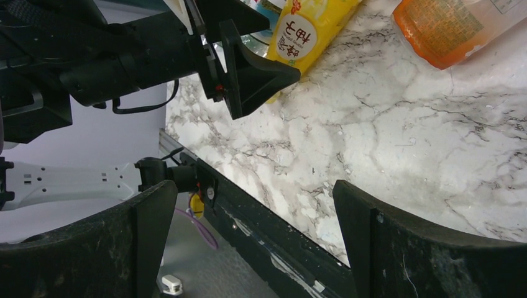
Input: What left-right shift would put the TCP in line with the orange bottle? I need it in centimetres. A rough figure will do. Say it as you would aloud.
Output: right by thirteen centimetres
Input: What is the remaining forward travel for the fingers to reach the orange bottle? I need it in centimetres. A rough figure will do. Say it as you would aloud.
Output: nine centimetres
